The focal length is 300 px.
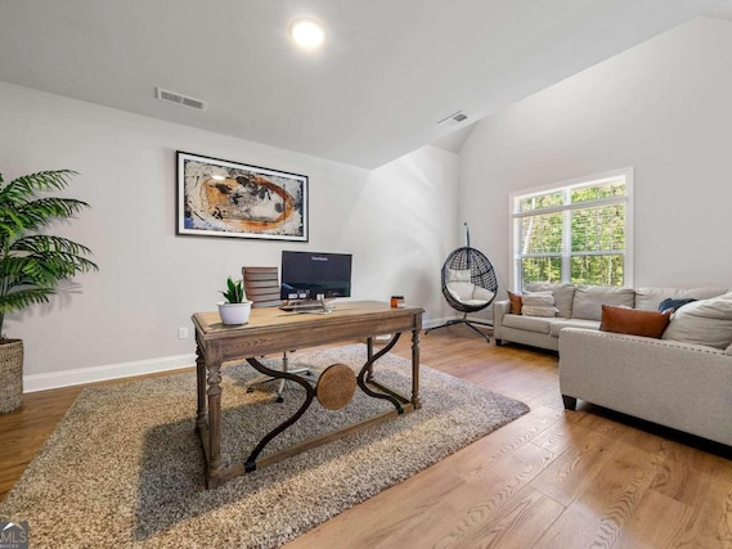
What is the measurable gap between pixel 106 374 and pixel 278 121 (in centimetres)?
282

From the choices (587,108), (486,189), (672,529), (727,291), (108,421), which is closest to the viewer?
(672,529)

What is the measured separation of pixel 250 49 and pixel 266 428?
2.48m

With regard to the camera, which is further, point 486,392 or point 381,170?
point 381,170

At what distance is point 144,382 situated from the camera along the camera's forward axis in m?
2.49

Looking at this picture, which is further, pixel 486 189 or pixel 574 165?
pixel 486 189

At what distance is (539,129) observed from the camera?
4530mm

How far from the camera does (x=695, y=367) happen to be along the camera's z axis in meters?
1.67

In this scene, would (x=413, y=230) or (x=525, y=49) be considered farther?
(x=413, y=230)

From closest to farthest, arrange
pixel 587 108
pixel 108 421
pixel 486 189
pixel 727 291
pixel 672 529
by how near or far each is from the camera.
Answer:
pixel 672 529 < pixel 108 421 < pixel 727 291 < pixel 587 108 < pixel 486 189

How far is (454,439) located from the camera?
5.72 ft

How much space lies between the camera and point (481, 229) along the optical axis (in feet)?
17.4

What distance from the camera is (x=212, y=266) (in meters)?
3.11

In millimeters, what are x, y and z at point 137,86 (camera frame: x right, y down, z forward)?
(-1842, -1507, 2335)

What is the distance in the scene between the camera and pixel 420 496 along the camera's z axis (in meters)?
1.32

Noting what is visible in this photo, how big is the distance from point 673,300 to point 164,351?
196 inches

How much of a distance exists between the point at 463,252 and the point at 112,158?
15.8ft

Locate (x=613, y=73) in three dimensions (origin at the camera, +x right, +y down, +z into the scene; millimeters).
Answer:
(3090, -2520, 3838)

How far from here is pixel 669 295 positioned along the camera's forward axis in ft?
10.6

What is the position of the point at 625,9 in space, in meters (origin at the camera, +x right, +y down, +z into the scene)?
(1.48, -1.51, 1.75)

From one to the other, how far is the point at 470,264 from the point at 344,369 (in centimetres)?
410

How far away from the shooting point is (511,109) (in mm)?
4830

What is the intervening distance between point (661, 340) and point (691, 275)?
2247 millimetres
